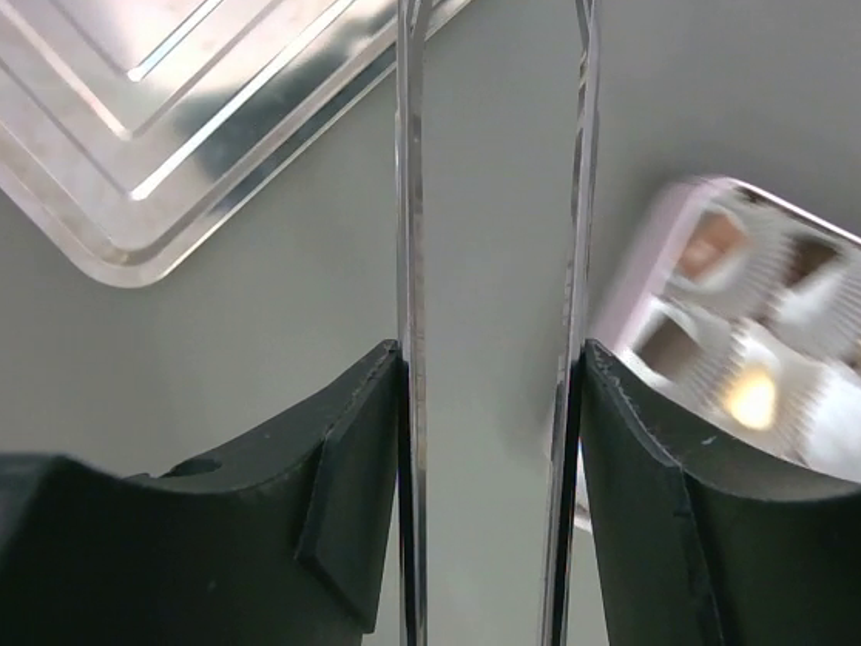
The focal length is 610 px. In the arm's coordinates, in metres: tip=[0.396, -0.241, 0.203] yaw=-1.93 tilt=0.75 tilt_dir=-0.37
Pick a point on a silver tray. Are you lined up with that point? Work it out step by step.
Silver tray: at (202, 37)
Going straight down, the gripper lands at: (492, 272)
Gap right in the image ~ -0.150 m
Gap up in the image ~ 0.125 m
Image right, in the arm's axes = (cos(yaw), sin(yaw)) = (cos(-1.93), sin(-1.93)) = (-0.352, -0.936)
Image up, in the arm's axes = (-sin(yaw), cos(yaw)) = (0.936, -0.352)
Move = gap right * image right + gap up * image up = -0.150 * (-0.352, -0.936) + 0.125 * (0.936, -0.352) = (0.170, 0.096) m
New position = tip + move = (0.396, -0.241) + (0.170, 0.096) = (0.566, -0.145) m
Distance to move = sqrt(0.170**2 + 0.096**2) = 0.195 m
Lined up (within 0.02 m)? 0.195 >= 0.02, so no
